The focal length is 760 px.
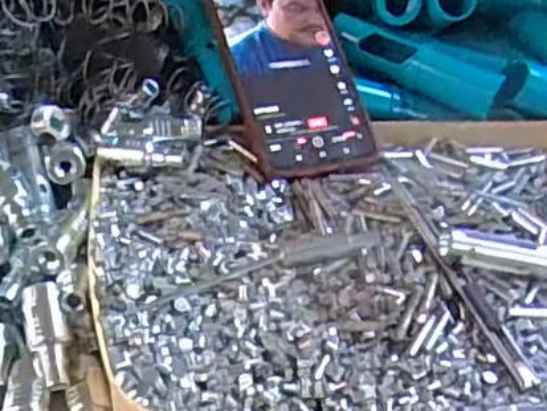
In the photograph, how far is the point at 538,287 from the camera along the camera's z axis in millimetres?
416

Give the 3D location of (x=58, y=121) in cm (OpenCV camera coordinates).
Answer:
(-13.0, -5.0, 46.2)

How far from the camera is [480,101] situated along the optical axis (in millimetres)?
502

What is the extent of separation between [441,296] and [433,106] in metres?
0.168

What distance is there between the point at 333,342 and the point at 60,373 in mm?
132

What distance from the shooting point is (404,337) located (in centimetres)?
37.3

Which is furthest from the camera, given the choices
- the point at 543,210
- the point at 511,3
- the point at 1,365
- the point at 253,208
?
the point at 511,3

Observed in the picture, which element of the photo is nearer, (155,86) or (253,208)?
(253,208)

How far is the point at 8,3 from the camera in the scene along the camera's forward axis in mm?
472

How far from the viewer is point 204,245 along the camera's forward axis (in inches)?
15.39

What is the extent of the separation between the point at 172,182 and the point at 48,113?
3.54 inches

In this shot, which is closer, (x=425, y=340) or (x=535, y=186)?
(x=425, y=340)

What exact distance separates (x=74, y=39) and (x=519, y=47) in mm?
314

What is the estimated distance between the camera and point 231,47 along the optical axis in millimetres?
480

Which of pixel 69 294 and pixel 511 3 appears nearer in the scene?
pixel 69 294

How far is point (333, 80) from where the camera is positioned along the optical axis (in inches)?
19.25

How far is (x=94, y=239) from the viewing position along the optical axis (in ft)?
1.304

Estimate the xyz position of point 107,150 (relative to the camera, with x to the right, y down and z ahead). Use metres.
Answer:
(-0.096, -0.031, 0.443)

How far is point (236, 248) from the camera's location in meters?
0.391

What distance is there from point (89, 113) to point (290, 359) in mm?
219

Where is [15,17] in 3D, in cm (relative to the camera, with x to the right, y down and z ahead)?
(-15.8, -11.4, 47.2)

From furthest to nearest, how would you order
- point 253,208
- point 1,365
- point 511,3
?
point 511,3 → point 253,208 → point 1,365

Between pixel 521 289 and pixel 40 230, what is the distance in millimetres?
257
